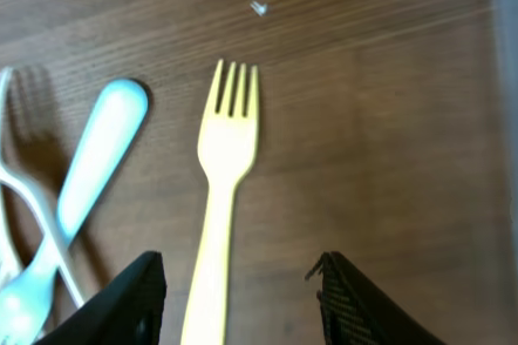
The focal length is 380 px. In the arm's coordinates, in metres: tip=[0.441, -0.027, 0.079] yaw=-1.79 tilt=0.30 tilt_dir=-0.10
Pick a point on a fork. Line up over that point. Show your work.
Fork: at (227, 137)
Spot straight below the gripper: (251, 173)
Offset right in the image ≈ -0.011 m
Offset up in the image ≈ 0.019 m
Image right, in the arm's axes = (cos(yaw), sin(yaw)) = (cos(-1.79), sin(-1.79)) = (-0.217, -0.976)
Image up, in the arm's axes = (-sin(yaw), cos(yaw)) = (0.976, -0.217)
Move = offset right * image right + offset up * image up = -0.011 * (-0.217, -0.976) + 0.019 * (0.976, -0.217) = (0.021, 0.007) m
Target = tip + move = (0.441, -0.027) + (0.021, 0.007) = (0.462, -0.020) m
Length of the move = sqrt(0.021^2 + 0.007^2) = 0.022 m
Lined up to begin with (within 0.02 m)? 0.022 >= 0.02, so no
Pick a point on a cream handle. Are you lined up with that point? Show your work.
Cream handle: at (204, 325)
Spot straight below the gripper: (251, 173)
Offset right in the image ≈ -0.024 m
Offset up in the image ≈ -0.081 m
Image right, in the arm's axes = (cos(yaw), sin(yaw)) = (cos(-1.79), sin(-1.79)) = (-0.217, -0.976)
Image up, in the arm's axes = (-sin(yaw), cos(yaw)) = (0.976, -0.217)
Move = offset right * image right + offset up * image up = -0.024 * (-0.217, -0.976) + (-0.081) * (0.976, -0.217) = (-0.074, 0.041) m
Target = tip + move = (0.441, -0.027) + (-0.074, 0.041) = (0.367, 0.014) m
Length of the move = sqrt((-0.074)^2 + 0.041^2) = 0.085 m
Lined up (within 0.02 m)? 0.085 >= 0.02, so no
